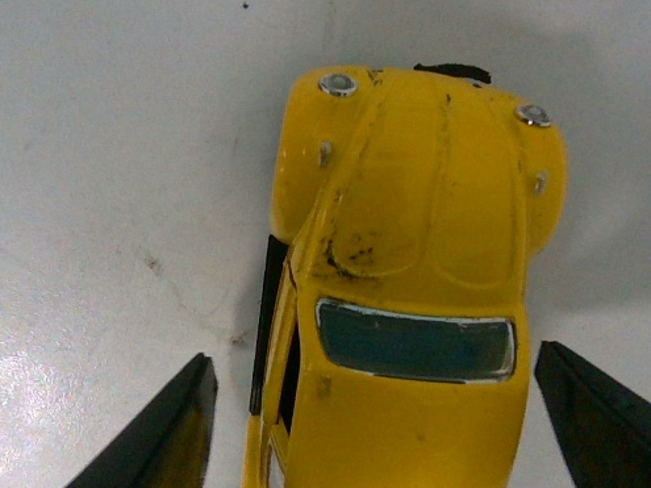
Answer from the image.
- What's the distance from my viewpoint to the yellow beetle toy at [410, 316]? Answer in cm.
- The depth is 8.1 centimetres.
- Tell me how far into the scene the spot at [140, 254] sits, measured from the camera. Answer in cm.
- About 10.2 centimetres.
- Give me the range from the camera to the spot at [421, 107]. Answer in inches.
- The spot at [421, 107] sits about 3.2 inches away.
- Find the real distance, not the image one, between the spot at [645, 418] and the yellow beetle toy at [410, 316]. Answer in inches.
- ~1.4 inches
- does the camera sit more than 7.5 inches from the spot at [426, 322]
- no
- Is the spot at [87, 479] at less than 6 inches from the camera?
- yes
